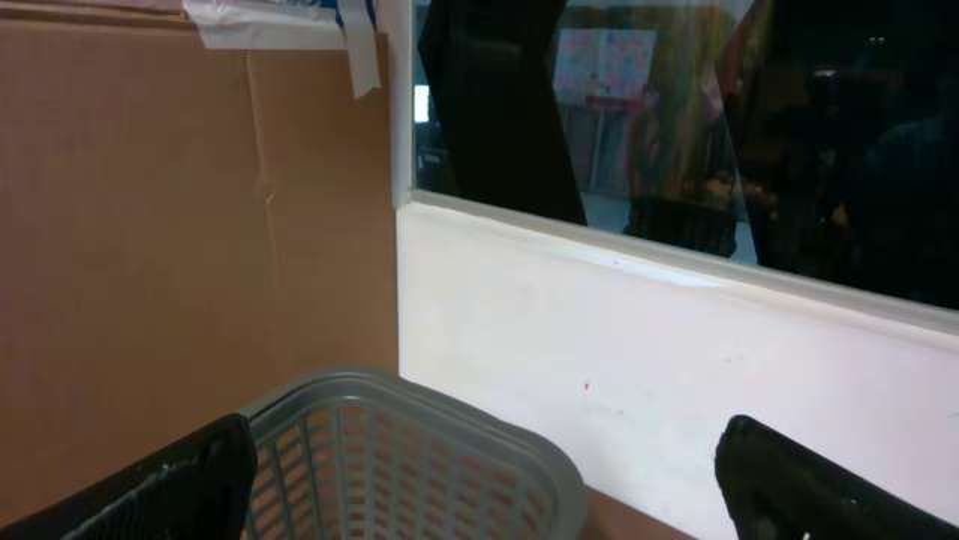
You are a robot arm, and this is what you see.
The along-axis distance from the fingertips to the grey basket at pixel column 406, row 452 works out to 0.286 m.
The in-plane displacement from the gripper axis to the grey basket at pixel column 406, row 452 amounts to 0.076 m to the left and 0.304 m down.
